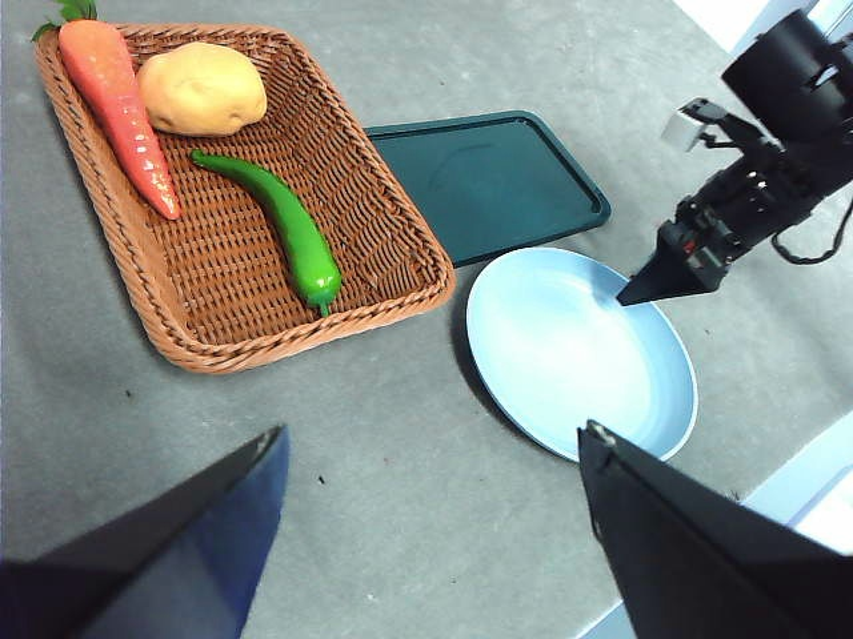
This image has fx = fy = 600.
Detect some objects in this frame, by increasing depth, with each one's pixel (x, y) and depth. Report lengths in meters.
- orange carrot: [96, 57], 0.394 m
- green chili pepper: [316, 274], 0.396 m
- brown wicker basket: [209, 286], 0.399 m
- yellow potato: [199, 88], 0.426 m
- light blue plate: [551, 338], 0.495 m
- dark green tray: [487, 185], 0.576 m

